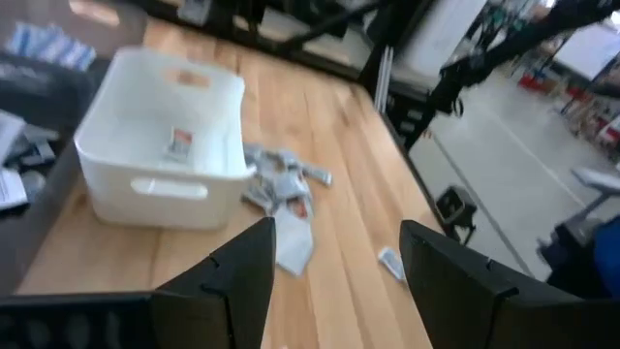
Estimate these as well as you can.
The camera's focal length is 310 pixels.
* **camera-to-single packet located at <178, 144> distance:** 12.7 inches
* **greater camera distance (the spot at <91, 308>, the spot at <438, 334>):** The spot at <438, 334>
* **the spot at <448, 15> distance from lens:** 122.8 inches
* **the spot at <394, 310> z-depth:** 11.8 inches
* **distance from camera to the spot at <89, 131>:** 9.0 inches
